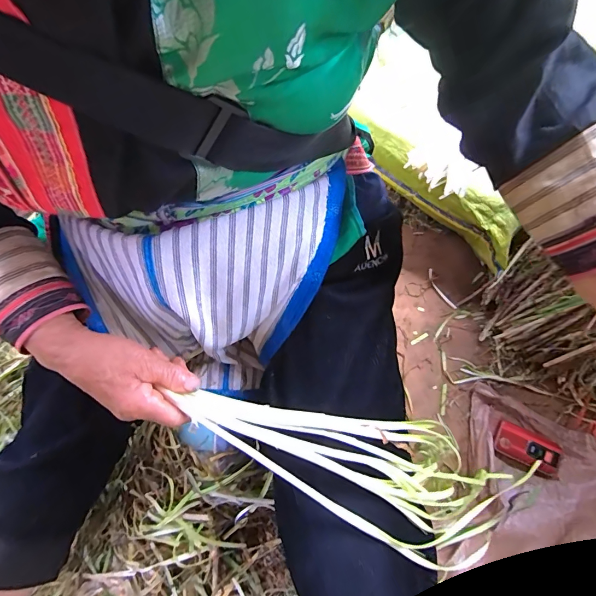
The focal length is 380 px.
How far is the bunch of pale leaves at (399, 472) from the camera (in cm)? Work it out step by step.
Edges: (160, 389), (495, 524)
Actual size ≈ 32.5 cm
Size in the image = √((495 − 160)² + (524 − 389)²) = 361 px
Depth = focal length × actual size / size in the image = 380 × 32.5 / 361 = 34.2 cm
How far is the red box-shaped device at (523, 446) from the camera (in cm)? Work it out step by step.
Edges: (493, 435), (559, 464)
Actual size ≈ 12.3 cm
Size in the image = √((559 − 493)² + (464 − 435)²) = 72 px
Depth = focal length × actual size / size in the image = 380 × 12.3 / 72 = 64.9 cm
